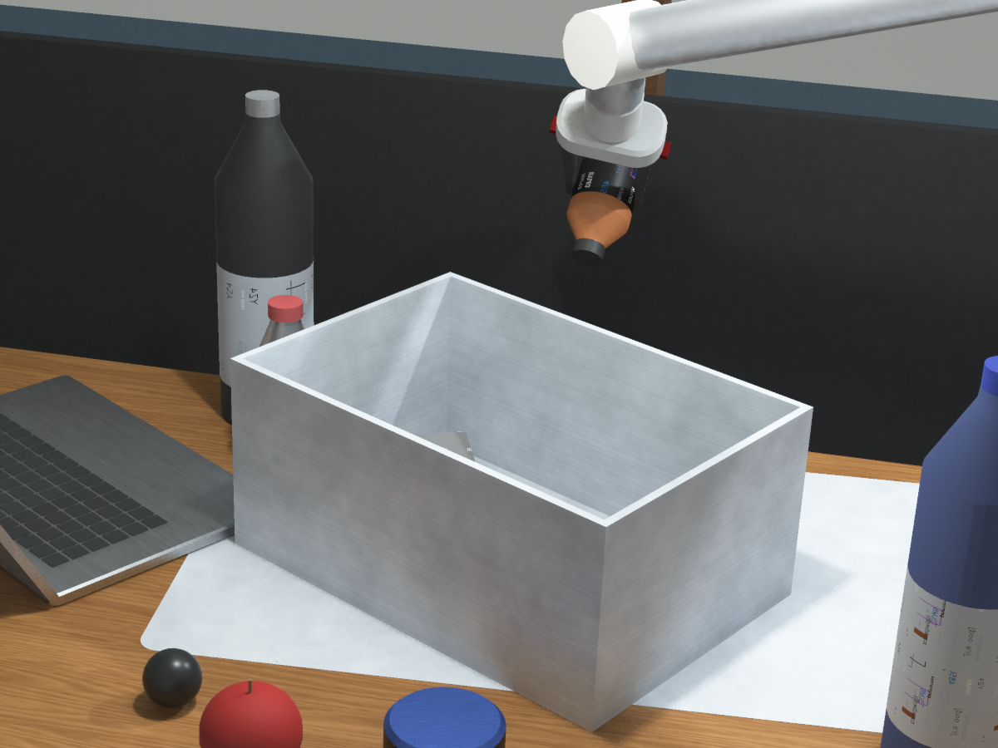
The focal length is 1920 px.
Euclidean distance the bottle located at (260, 233) to the ball located at (172, 677) (metres) ... 0.48
camera range to point (254, 455) (metres) ... 1.54
point (182, 520) farther than the ball located at (172, 677) by (metres) ... 0.24
the bottle located at (260, 233) camera distance (metres) ... 1.70
